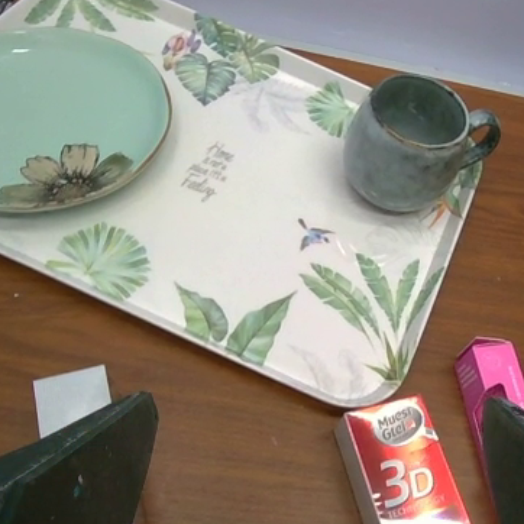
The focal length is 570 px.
If an object at the centre and the grey mug were listed from left to right, would the grey mug be listed after or before the centre object?
after
Viewed in portrait after an anticlockwise quarter-turn, does the green plate at column 35, row 119 lie toward the top or bottom?
bottom
To centre the pink carton at column 488, row 369 in the photo, should the camera be panned right or left?
right
